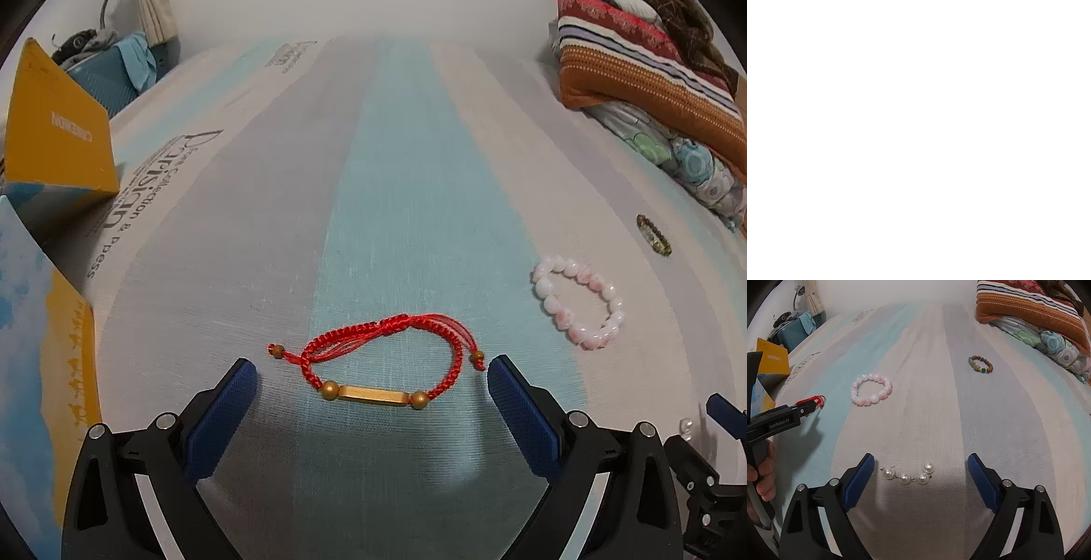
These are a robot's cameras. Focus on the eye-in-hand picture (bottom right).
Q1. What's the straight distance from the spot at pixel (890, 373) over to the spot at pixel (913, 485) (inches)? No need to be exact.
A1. 7 inches

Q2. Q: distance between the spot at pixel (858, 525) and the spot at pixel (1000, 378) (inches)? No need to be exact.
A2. 12 inches

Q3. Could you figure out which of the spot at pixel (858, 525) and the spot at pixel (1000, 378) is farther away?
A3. the spot at pixel (1000, 378)

